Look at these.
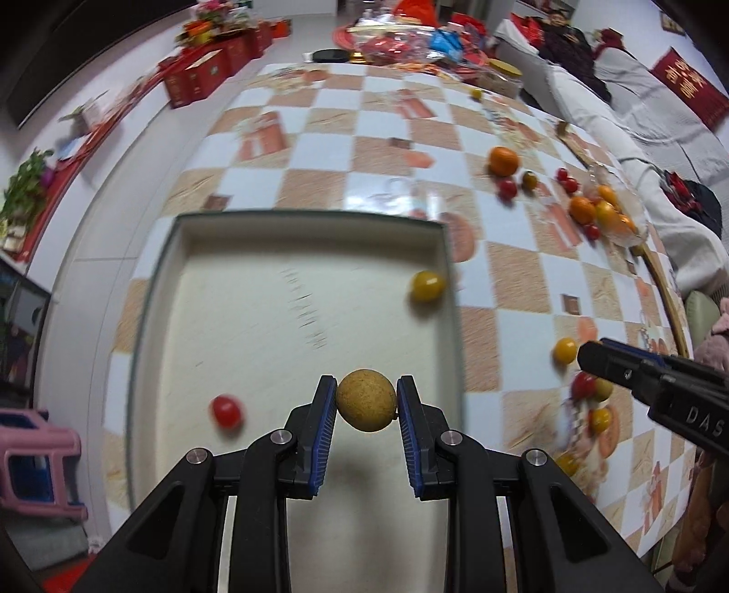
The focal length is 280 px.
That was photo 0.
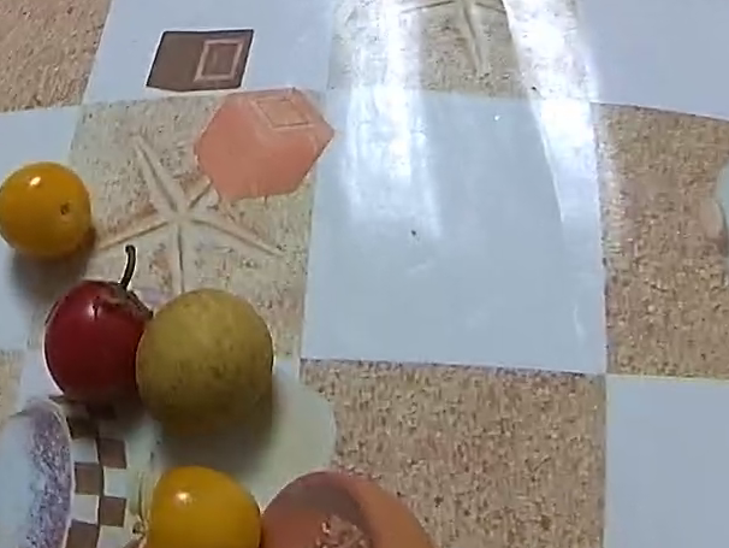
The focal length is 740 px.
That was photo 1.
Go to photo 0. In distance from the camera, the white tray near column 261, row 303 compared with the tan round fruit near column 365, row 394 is farther.
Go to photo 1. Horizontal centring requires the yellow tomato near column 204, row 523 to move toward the right.
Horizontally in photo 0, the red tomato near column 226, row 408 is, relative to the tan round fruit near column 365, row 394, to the left.
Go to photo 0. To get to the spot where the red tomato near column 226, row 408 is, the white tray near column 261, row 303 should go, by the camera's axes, 9 millimetres to the left, 63 millimetres down and 44 millimetres back.
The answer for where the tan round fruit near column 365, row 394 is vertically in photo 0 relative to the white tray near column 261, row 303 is down.
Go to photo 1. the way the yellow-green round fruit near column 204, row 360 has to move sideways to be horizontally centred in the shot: right.
